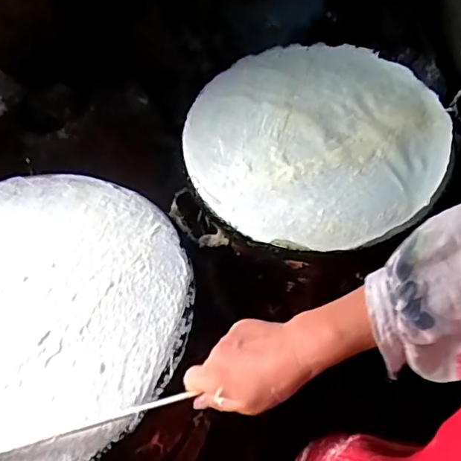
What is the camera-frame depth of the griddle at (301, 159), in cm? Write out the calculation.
Edge pixels: (182, 145), (452, 145)
Actual span parallel to the image plane ≈ 36.7 cm
Span in pixels = 452 − 182 = 270 px
Focal length ≈ 510 px
Distance = focal length × actual span / span in pixels = 510 × 36.7 / 270 = 69.3 cm
